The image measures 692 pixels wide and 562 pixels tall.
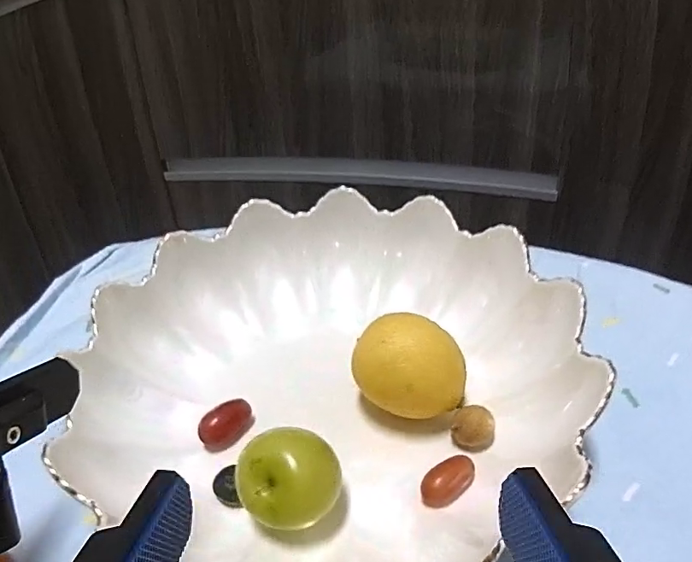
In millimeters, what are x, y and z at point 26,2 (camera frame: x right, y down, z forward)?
(-503, -461, 645)

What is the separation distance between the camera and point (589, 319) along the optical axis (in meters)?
0.343

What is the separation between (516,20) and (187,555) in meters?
0.607

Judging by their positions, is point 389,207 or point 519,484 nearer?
point 519,484

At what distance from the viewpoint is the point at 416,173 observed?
0.691 m

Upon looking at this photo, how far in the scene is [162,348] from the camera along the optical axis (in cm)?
31.3

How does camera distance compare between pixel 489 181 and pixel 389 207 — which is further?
pixel 389 207

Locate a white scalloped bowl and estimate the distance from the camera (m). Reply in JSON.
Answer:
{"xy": [252, 295], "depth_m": 0.353}

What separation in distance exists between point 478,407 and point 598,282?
0.592ft

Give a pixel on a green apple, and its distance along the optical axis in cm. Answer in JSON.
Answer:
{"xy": [290, 478], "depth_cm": 20.7}

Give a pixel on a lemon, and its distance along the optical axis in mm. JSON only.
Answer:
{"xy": [407, 365], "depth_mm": 260}

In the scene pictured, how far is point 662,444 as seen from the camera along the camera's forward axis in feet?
0.820

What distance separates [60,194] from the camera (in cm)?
87.3

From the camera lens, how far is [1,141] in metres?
0.827

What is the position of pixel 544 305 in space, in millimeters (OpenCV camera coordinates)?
(110, 12, 278)

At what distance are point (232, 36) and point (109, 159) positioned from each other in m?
0.317

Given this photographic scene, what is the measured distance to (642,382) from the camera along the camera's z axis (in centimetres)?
29.0

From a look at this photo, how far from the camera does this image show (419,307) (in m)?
0.338

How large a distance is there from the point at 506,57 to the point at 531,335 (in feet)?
1.398

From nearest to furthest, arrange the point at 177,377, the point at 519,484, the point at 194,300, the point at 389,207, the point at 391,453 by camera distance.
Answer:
the point at 519,484
the point at 391,453
the point at 177,377
the point at 194,300
the point at 389,207
